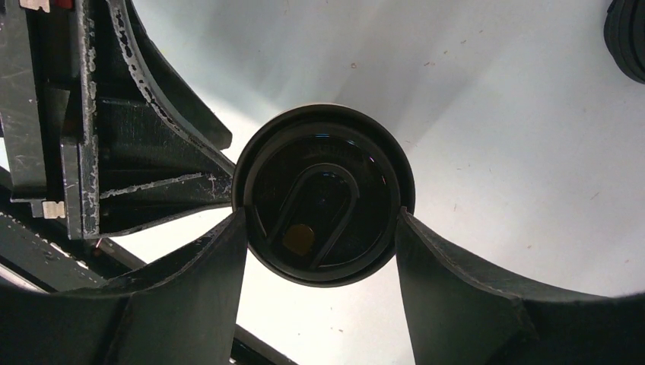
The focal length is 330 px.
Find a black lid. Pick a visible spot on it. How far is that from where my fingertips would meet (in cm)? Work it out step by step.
Where the fingertips would meet: at (321, 219), depth ≈ 14.9 cm
Black lid: at (323, 182), depth ≈ 14.5 cm
Forward = object depth - fingertip depth = 14.5 - 14.9 = -0.4 cm
Right of the fingertips ≈ 0.1 cm
Down from the fingertips ≈ -1.7 cm
Total distance = √(forward² + right² + down²) = √((-0.4)² + 0.1² + (-1.7)²) = 1.7 cm
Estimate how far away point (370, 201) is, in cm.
14.6
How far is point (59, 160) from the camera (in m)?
0.128
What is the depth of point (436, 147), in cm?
26.7
